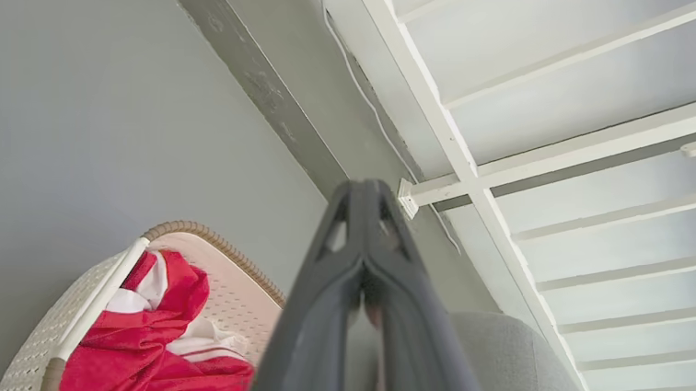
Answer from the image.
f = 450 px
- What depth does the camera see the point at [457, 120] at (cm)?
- 112.9 centimeters.
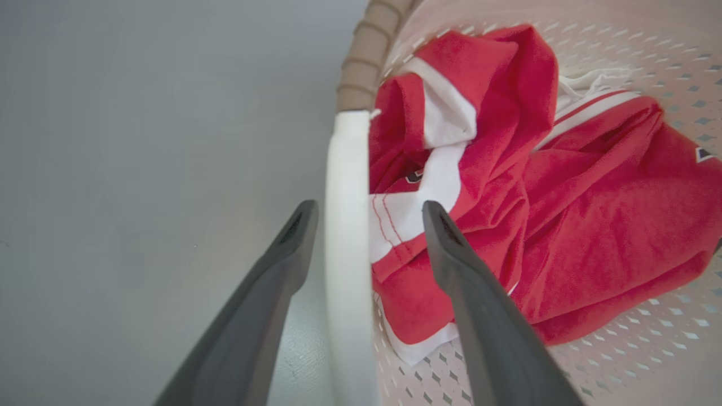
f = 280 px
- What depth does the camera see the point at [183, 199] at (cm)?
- 19.4 centimeters.
